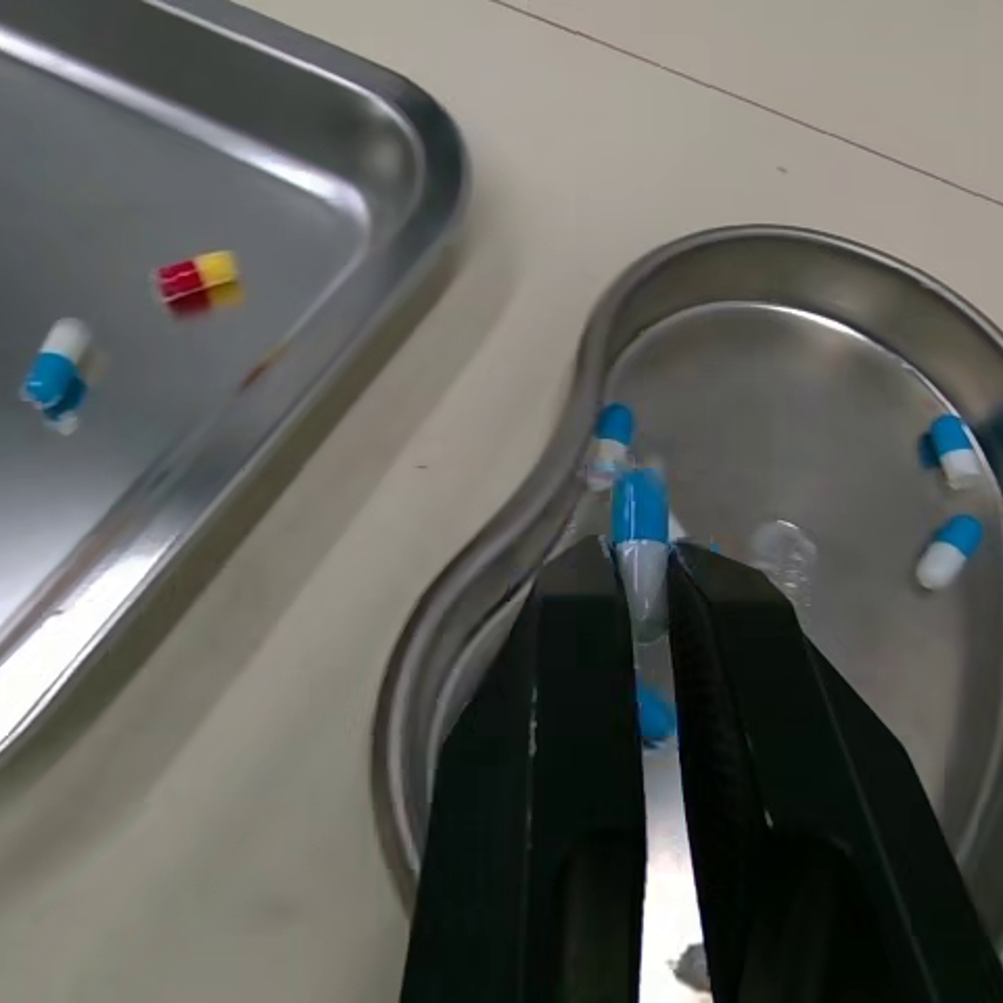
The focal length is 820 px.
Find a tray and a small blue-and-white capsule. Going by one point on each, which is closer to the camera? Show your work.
Tray: at (101, 145), depth ≈ 22.0 cm
Small blue-and-white capsule: at (960, 533), depth ≈ 17.8 cm
Depths: 17.8 < 22.0
Answer: small blue-and-white capsule
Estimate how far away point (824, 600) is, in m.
0.177
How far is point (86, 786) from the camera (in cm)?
14.0
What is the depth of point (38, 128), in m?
0.220
